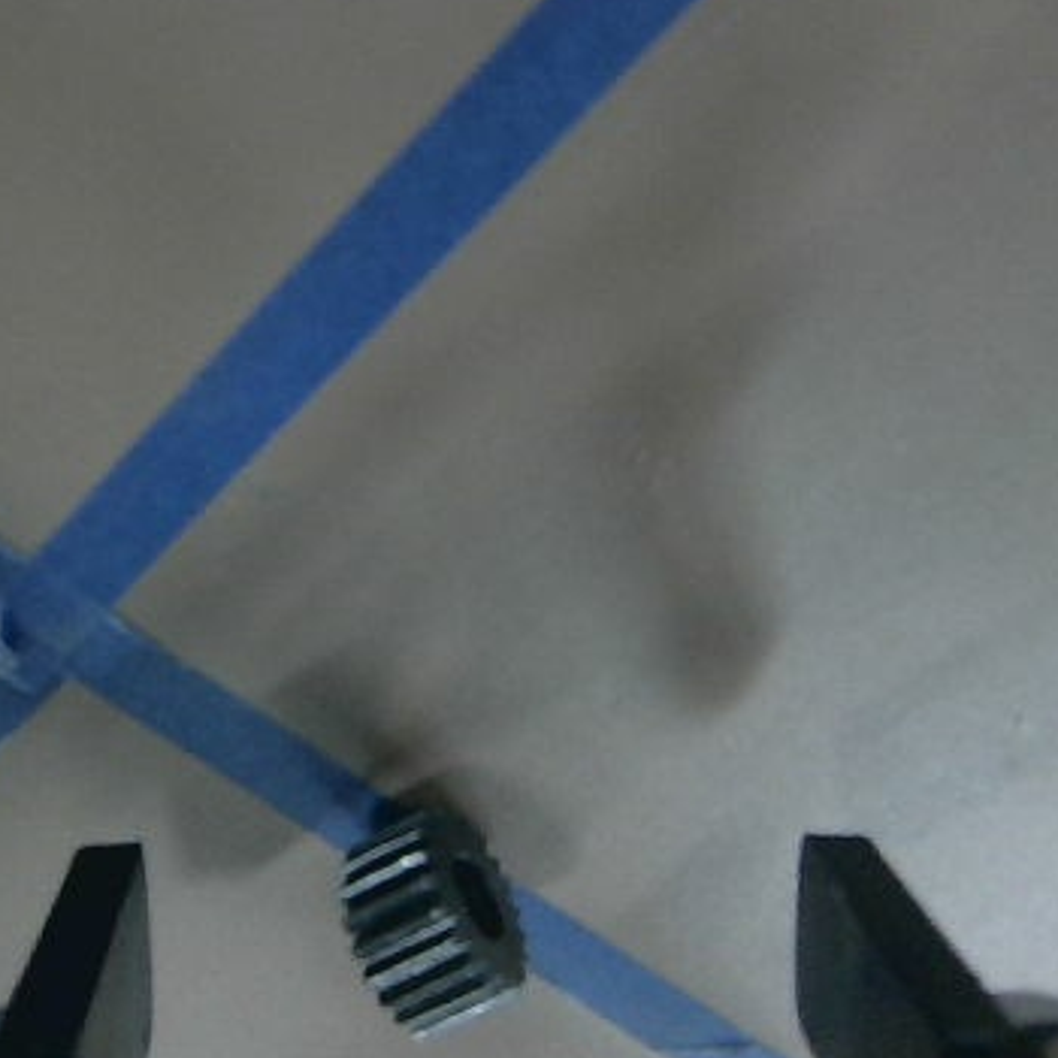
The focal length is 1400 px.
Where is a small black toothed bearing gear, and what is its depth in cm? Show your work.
Location: (427, 902)
Endpoints: (386, 829), (478, 1013)
Size in the image = √((478 − 386)² + (1013 − 829)²) = 206 px
Real size ≈ 2.1 cm
Depth = focal length × real size / size in the image = 1400 × 2.1 / 206 = 14.3 cm
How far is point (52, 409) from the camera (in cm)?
13.8
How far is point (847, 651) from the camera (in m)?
0.151
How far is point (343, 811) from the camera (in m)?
0.163
